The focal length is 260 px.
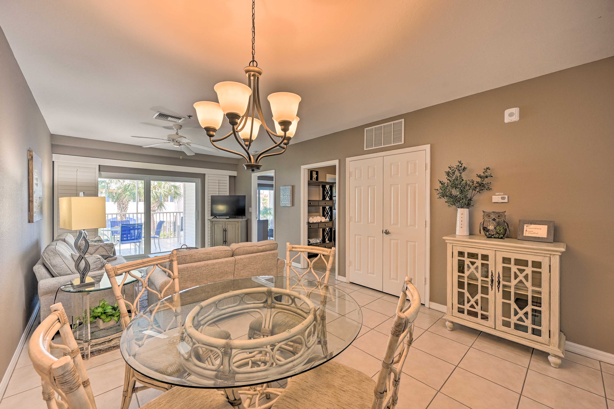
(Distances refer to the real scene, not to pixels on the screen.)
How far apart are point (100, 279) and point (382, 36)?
10.9 feet

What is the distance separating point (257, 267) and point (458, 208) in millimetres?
2437

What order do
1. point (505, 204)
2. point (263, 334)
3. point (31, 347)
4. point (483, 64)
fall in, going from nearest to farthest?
point (31, 347)
point (263, 334)
point (483, 64)
point (505, 204)

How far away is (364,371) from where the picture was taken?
2039 mm

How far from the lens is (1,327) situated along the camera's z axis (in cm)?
187

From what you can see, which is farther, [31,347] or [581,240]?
[581,240]

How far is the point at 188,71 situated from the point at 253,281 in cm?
204

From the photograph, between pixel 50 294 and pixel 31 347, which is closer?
pixel 31 347

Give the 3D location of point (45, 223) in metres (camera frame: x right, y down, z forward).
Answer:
(-4.08, 0.30, 4.01)

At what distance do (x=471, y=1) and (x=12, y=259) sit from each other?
3.96m

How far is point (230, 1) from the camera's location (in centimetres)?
158

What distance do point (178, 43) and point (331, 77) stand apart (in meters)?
1.36

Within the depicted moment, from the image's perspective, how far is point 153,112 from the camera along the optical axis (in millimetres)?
3539

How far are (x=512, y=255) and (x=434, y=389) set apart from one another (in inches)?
54.6

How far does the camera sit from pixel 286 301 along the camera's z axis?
5.90 feet

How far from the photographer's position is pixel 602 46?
6.68 ft

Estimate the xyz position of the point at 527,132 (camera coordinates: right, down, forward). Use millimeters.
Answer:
(2216, -722, 2582)

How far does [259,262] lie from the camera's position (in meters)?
3.15

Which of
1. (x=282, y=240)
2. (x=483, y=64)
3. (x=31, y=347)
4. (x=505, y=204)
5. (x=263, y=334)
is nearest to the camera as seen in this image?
(x=31, y=347)

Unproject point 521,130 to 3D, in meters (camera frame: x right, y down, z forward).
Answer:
(2.19, -0.76, 2.62)

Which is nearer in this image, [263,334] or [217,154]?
[263,334]

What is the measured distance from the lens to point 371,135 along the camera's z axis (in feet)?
12.9

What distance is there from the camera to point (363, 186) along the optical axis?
4059mm
